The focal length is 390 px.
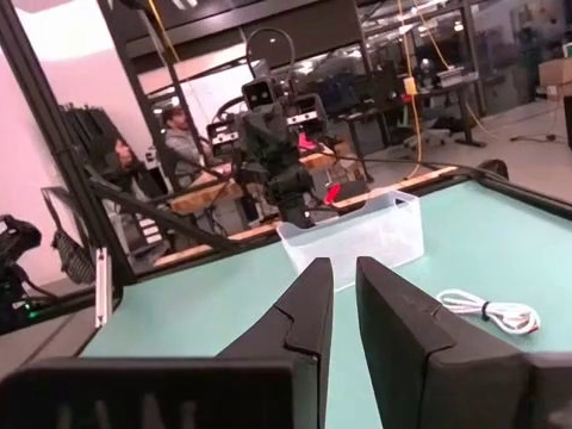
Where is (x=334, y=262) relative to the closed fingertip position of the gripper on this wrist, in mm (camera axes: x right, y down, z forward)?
(46, 45, 400)

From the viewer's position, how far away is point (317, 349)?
6.0 centimetres

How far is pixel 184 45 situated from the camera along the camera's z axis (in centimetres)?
409.5

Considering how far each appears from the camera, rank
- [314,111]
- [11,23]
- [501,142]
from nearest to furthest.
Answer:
[314,111], [11,23], [501,142]

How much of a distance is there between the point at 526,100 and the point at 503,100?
31.5 centimetres

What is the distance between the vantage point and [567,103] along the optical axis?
9.640ft

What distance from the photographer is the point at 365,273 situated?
0.306 ft

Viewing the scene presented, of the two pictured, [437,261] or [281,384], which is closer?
[281,384]

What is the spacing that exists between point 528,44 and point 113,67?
4.67 m

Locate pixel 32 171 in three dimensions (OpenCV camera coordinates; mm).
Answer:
(-1933, -334, 3101)

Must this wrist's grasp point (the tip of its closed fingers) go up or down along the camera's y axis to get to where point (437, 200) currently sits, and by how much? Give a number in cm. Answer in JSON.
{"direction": "up", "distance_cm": 4.4}

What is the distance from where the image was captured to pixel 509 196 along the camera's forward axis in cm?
62.2

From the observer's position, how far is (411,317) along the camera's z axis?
2.74 inches

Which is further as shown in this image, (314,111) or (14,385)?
(314,111)

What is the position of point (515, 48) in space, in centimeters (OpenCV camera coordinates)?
(283.8, -205.8, 457.3)

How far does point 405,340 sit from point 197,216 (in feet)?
6.03

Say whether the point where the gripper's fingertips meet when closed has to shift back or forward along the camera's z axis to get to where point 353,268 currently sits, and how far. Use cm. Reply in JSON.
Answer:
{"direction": "forward", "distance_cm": 40.8}

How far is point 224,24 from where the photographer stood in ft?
13.25

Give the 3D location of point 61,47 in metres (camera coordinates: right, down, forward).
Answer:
(-1.633, -1.223, 2.931)

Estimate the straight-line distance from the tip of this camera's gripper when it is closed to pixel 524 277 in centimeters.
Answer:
38.8

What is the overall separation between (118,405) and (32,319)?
0.93 m

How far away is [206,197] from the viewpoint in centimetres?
183.2

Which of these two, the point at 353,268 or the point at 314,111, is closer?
the point at 353,268

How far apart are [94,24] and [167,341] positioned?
3092 mm

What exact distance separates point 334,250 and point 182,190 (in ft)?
5.24

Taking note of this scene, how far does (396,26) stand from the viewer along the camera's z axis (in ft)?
13.82

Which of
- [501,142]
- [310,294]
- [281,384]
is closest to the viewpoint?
[281,384]
